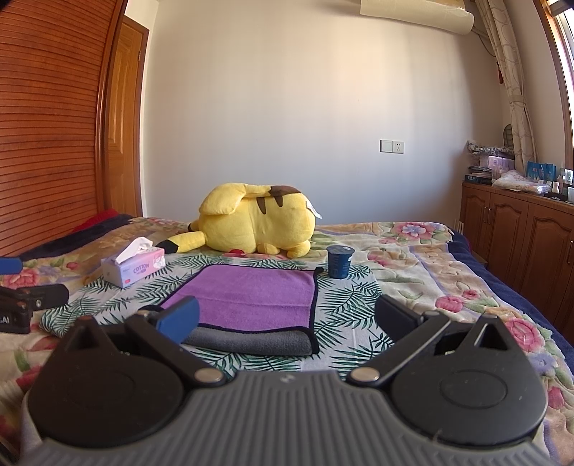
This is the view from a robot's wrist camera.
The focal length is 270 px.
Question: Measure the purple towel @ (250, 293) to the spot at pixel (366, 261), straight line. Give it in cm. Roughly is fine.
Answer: ~40 centimeters

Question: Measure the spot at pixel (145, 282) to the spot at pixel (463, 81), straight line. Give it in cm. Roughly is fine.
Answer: ~224 centimeters

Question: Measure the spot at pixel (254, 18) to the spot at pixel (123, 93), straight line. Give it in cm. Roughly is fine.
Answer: ~113 centimeters

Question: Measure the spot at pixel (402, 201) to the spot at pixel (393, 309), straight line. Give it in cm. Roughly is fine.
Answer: ~181 centimeters

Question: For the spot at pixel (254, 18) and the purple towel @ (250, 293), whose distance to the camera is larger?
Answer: The spot at pixel (254, 18)

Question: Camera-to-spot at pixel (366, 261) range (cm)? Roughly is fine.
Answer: ~77 centimeters

